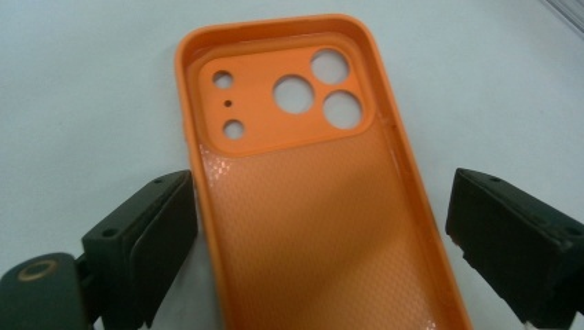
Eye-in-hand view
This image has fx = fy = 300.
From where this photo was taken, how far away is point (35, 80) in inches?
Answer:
4.2 inches
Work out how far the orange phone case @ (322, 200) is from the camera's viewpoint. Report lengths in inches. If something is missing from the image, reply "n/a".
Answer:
4.3 inches
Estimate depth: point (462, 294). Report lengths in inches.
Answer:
4.3 inches
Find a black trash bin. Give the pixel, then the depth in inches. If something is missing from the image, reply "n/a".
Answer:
n/a
